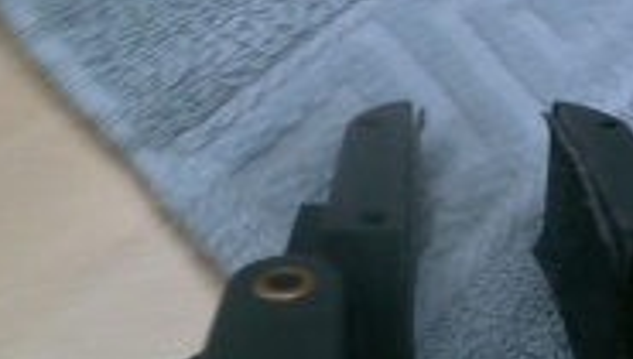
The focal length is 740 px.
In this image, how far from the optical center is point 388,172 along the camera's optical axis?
8.3 centimetres

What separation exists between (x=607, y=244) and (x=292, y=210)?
4.1cm

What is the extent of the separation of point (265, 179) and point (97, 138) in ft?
0.071

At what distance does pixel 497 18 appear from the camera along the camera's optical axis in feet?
0.424

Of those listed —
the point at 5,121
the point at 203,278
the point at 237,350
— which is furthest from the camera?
the point at 5,121

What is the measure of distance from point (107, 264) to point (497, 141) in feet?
0.194

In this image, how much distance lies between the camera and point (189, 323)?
0.321 feet

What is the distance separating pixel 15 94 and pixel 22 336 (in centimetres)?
3.7

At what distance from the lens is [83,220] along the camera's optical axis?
0.364ft

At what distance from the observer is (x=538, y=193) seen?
0.107 metres

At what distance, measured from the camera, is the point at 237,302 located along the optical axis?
2.68 inches

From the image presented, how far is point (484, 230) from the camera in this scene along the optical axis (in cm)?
10.1

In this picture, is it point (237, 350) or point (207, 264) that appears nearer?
point (237, 350)

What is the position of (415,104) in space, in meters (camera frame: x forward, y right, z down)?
(0.113, 0.016, -0.012)

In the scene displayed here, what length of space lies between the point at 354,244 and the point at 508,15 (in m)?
0.074

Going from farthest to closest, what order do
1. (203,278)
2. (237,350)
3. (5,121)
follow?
(5,121) → (203,278) → (237,350)

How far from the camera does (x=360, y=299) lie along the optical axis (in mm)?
74

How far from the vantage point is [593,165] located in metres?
0.082

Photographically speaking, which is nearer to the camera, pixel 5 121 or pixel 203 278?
pixel 203 278

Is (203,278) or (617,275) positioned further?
(203,278)

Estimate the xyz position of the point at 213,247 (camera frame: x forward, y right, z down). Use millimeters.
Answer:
(95, -12, 8)

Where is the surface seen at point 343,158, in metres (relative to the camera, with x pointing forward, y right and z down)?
(0.087, 0.003, -0.003)
